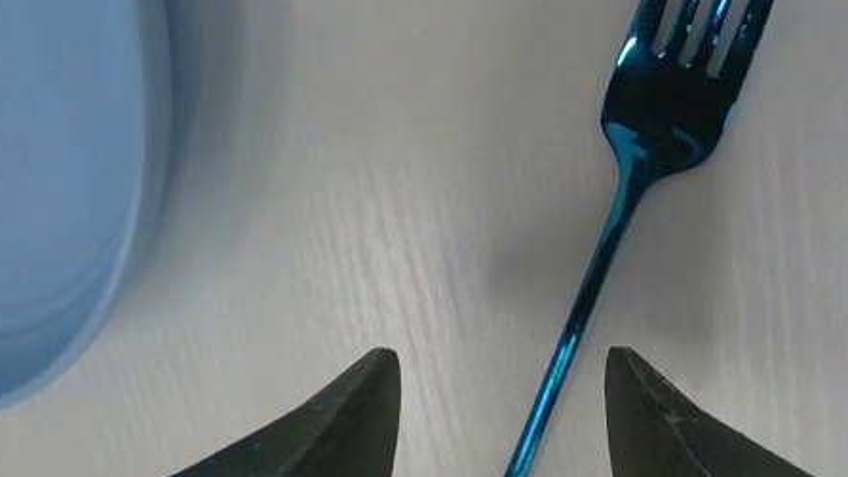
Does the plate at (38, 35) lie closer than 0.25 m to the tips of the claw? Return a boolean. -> true
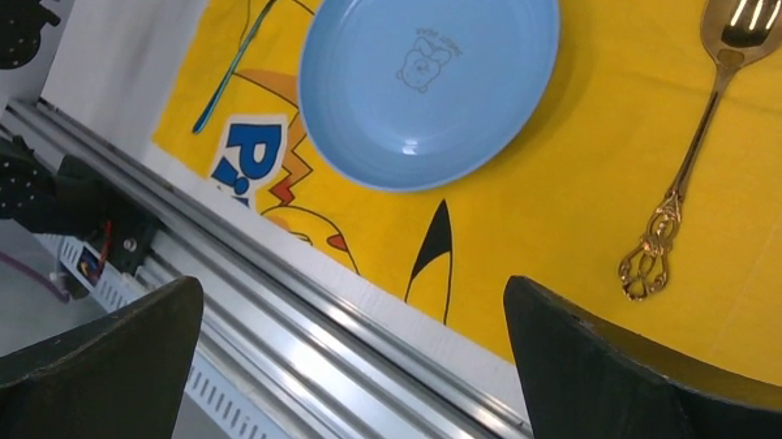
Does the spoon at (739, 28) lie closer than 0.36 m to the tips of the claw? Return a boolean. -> true
